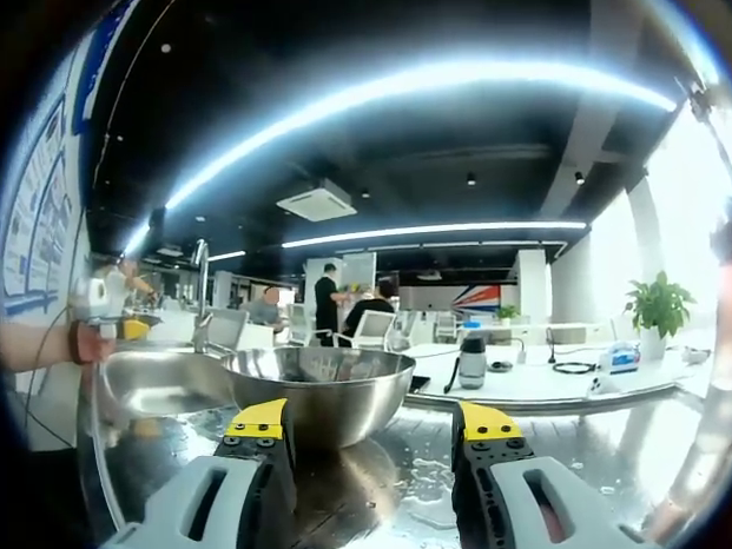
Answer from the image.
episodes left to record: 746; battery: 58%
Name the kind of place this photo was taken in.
An open-plan office
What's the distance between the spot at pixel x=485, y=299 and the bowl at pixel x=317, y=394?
The distance separating the spot at pixel x=485, y=299 and the bowl at pixel x=317, y=394 is roughly 5.44 m.
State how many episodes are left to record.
746 episodes
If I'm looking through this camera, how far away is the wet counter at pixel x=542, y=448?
In camera coordinates, the wet counter at pixel x=542, y=448 has a depth of 0.15 m.
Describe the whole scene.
A metal bowl sits on a wet, shiny metal counter beside a sink, with two yellow-tipped gripper jaws in the foreground. Behind it is an office with white desks and chairs, a dark bottle, a potted plant and several people. Long bright lights run across the dark ceiling.
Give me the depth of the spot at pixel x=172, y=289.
Seen from the camera, the spot at pixel x=172, y=289 lies at a depth of 4.66 m.
